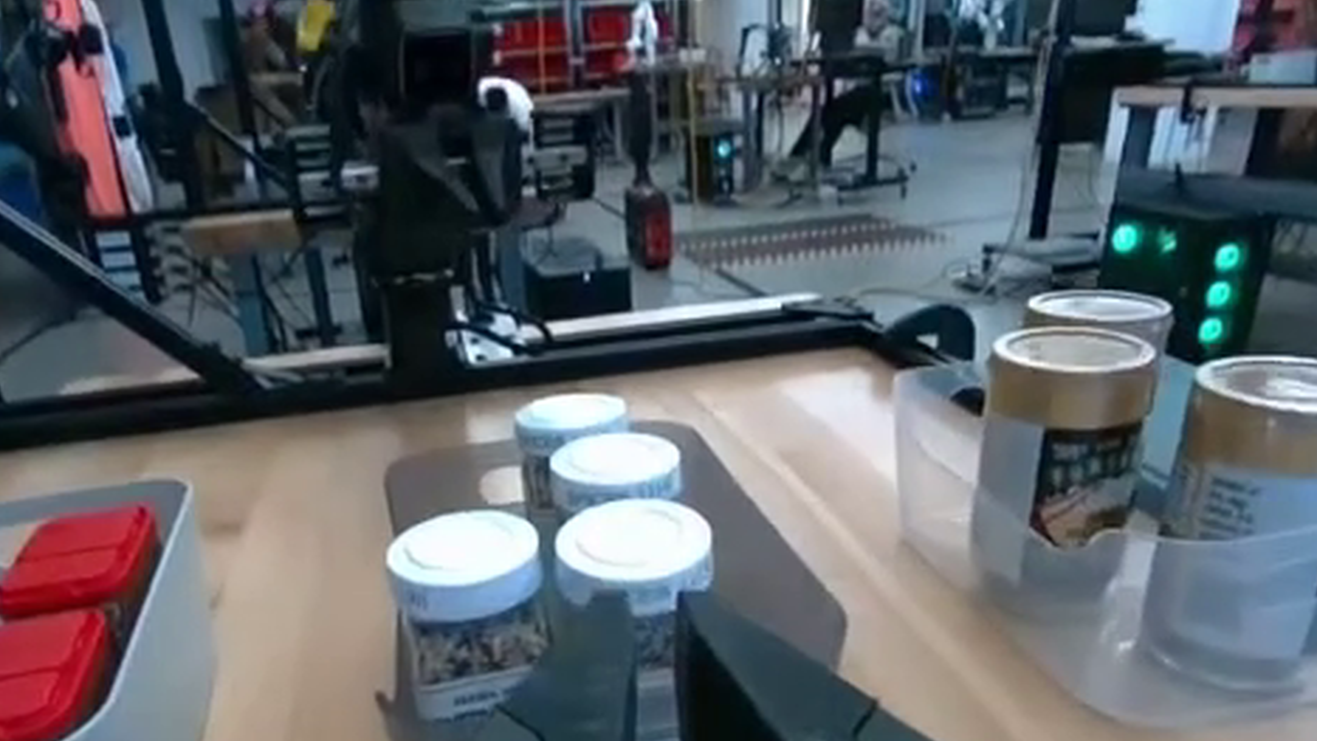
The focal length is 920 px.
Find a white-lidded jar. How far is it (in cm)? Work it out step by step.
Location: (463, 570)
Edges: (405, 625), (537, 599)
Apparent span = sqrt((537 - 405)**2 + (625 - 599)**2) = 135 px
True span ~ 3.9 cm
Distance = focal length * true span / apparent span = 920 * 3.9 / 135 = 26.6 cm
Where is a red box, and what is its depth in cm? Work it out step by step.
Location: (83, 570)
Edges: (19, 553), (150, 575)
Apparent span = sqrt((150 - 19)**2 + (575 - 553)**2) = 133 px
True span ~ 4.9 cm
Distance = focal length * true span / apparent span = 920 * 4.9 / 133 = 33.9 cm
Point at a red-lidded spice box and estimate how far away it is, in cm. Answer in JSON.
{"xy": [21, 686], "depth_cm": 27.3}
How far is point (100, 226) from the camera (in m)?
2.15
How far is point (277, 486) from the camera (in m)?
0.61
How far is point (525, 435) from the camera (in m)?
0.36
